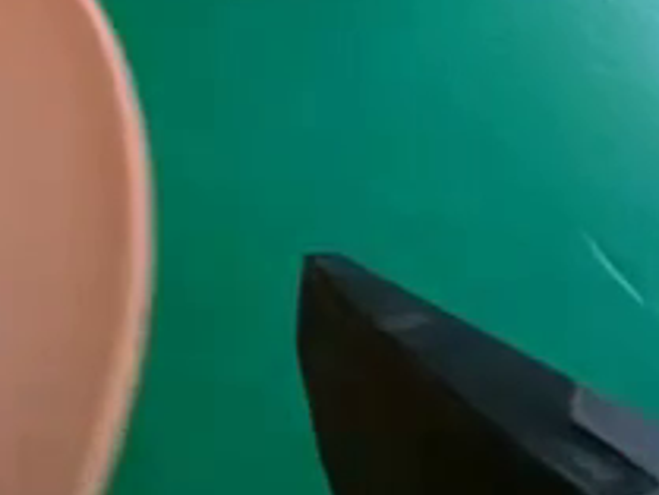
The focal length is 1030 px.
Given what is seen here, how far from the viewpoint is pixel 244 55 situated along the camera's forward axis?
0.701 ft

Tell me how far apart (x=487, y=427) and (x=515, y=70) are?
6.08 inches

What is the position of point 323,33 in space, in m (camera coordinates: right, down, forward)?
(-0.002, -0.045, 0.220)

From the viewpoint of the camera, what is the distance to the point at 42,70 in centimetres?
17.2

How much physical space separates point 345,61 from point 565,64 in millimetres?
44

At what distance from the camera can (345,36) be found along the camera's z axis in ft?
0.722

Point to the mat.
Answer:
[238,490]

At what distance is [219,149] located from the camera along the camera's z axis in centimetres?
19.9

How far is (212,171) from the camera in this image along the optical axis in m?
0.196

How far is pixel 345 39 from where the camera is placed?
0.220 m

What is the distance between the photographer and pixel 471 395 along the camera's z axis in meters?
0.079

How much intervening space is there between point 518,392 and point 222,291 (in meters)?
0.105

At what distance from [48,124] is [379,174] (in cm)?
6.4

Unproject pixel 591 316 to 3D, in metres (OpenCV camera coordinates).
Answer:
(0.041, 0.011, 0.189)

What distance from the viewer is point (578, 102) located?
0.713 feet
